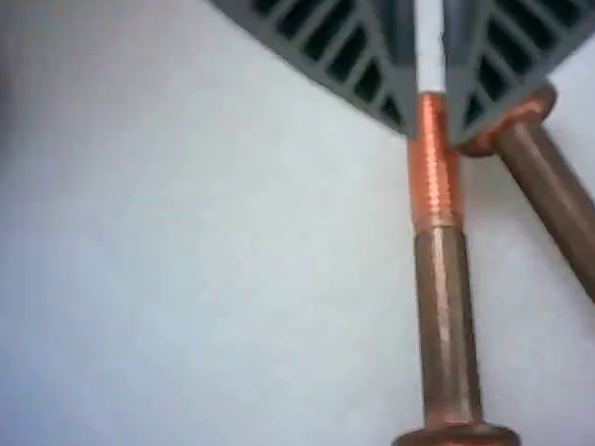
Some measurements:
[request] Can you tell if point x=529, y=263 is more than 3 inches away from the camera? (yes/no)
[reply] yes
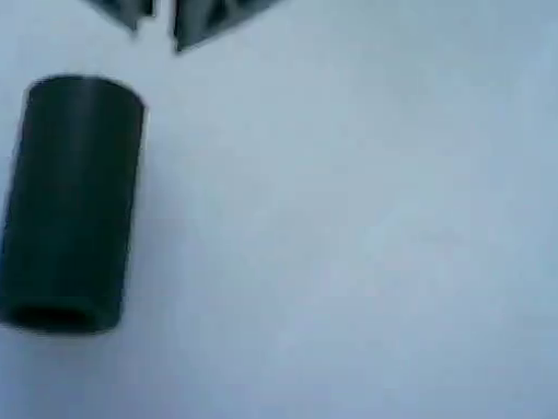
[request] Can you tell if point x=425, y=79 is more than 24 inches away from the camera? (yes/no)
[reply] no
